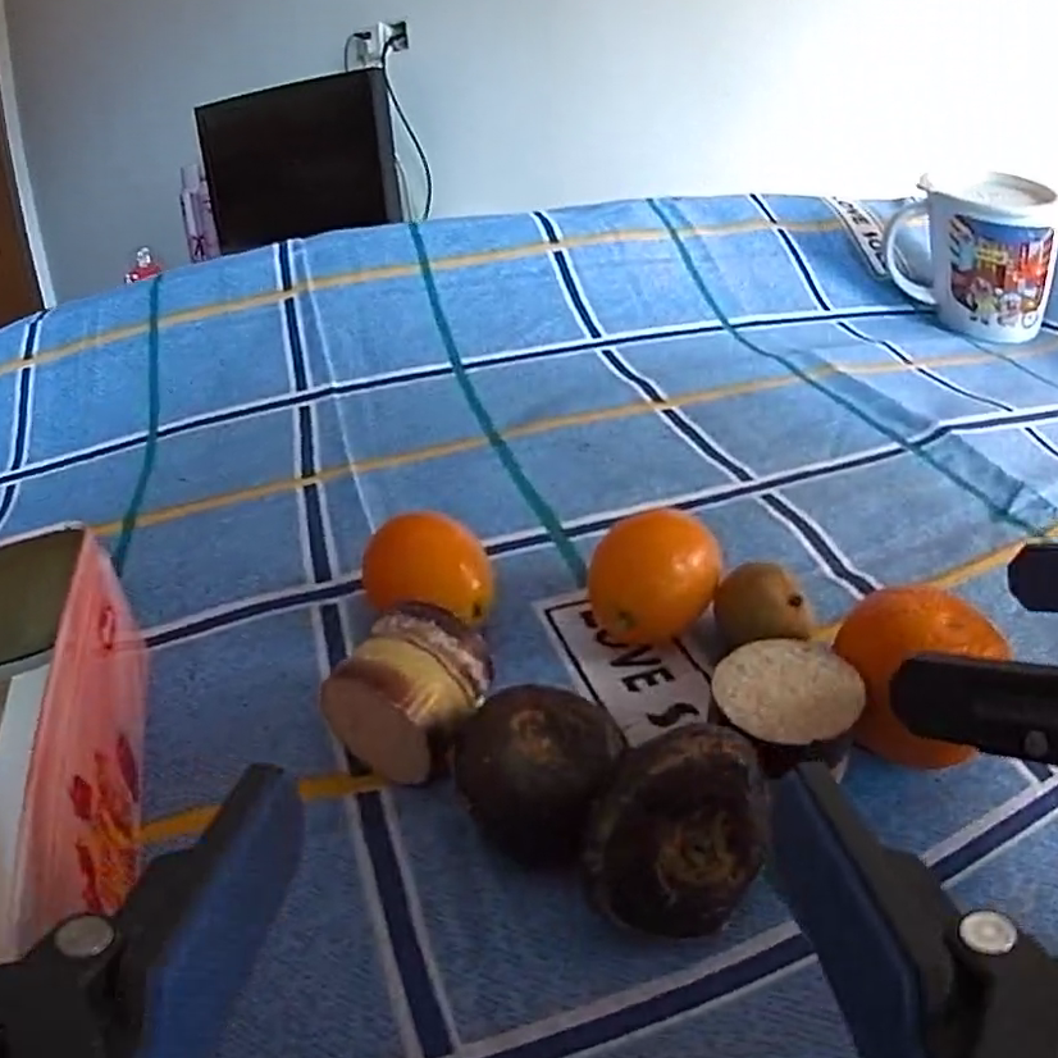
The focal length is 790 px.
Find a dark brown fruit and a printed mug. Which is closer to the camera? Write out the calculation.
Dark brown fruit: at (538, 751), depth ≈ 15.9 cm
Printed mug: at (979, 260), depth ≈ 38.9 cm
Depths: 15.9 < 38.9
Answer: dark brown fruit
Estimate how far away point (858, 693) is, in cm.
15.6
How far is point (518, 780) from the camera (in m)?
0.15
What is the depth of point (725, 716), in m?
0.16
